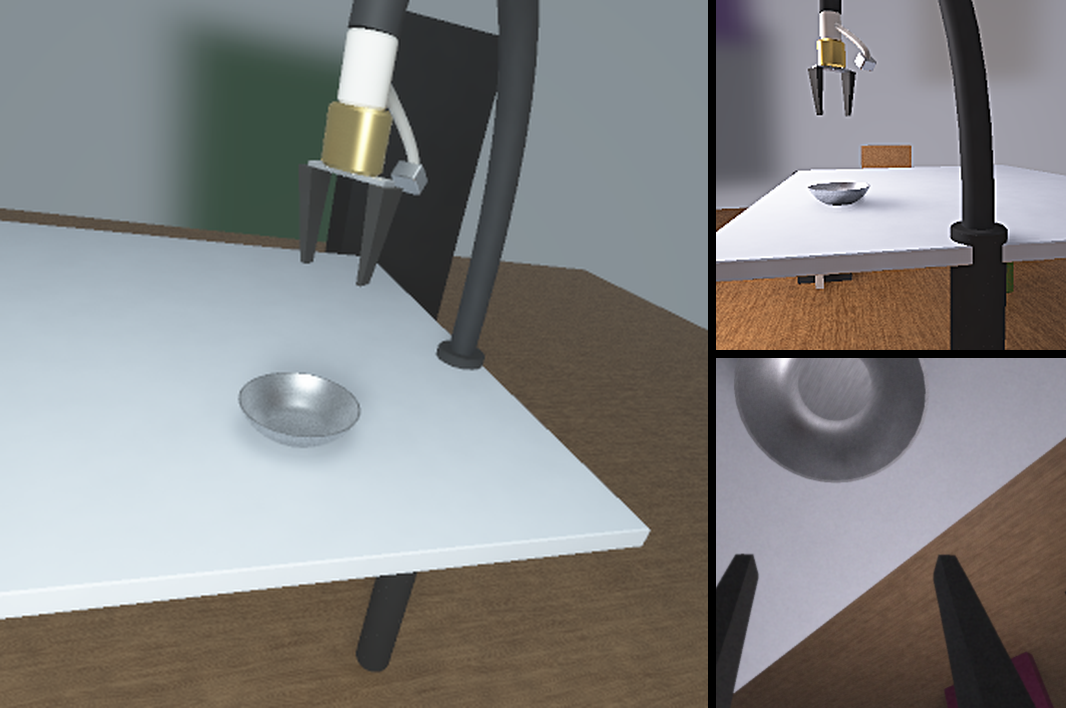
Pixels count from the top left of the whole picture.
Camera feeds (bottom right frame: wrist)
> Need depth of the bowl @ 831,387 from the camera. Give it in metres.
The bowl @ 831,387 sits about 0.305m away.
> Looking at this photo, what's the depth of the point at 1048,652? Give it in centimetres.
Looks like 264.4cm.
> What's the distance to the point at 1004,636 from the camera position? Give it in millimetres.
Roughly 2440mm.
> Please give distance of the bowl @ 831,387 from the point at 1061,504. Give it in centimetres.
It comes to 155.6cm.
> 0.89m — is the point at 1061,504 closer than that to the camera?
No
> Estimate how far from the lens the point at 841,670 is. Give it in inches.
Depth: 104.2in.
